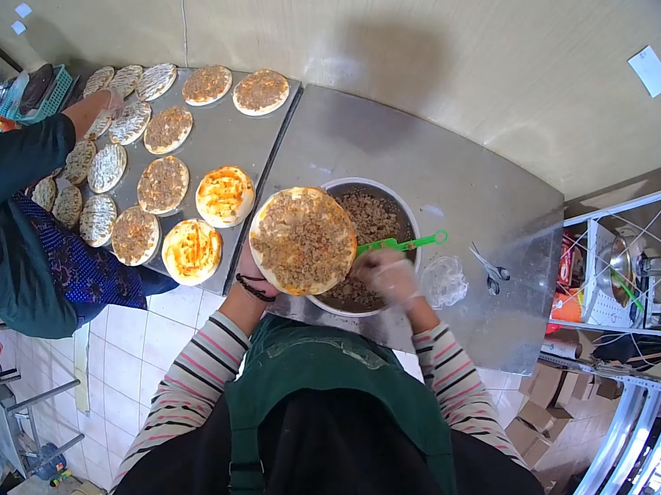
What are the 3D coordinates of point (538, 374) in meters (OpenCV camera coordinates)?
(1.156, 0.680, 1.110)

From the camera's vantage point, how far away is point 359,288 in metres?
0.526

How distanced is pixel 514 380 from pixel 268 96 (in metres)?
1.802

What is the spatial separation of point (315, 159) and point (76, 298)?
2.303 ft

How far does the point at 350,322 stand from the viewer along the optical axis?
2.039 feet

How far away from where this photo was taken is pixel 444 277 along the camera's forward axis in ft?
2.066

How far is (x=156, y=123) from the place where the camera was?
607mm

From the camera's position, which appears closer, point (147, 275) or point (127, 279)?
point (127, 279)

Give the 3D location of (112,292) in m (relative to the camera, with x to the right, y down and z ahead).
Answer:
(-0.641, 0.128, 0.635)

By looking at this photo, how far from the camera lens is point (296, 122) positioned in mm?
672

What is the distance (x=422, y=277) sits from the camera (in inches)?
25.10

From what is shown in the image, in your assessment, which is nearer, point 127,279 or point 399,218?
point 399,218

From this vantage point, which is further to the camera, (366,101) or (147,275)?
(147,275)

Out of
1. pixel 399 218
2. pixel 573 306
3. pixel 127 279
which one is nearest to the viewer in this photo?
pixel 399 218

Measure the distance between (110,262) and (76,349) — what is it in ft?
3.858

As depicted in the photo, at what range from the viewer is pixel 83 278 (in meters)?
0.499

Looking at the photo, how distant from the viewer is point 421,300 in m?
0.401

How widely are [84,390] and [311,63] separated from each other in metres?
2.104

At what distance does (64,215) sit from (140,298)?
0.396m

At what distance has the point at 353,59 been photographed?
549 millimetres

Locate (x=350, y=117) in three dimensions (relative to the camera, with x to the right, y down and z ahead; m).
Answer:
(0.055, -0.343, 0.683)

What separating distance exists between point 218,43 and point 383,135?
1.700ft

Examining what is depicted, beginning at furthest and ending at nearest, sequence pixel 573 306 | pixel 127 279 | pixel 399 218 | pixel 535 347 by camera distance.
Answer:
1. pixel 573 306
2. pixel 127 279
3. pixel 535 347
4. pixel 399 218
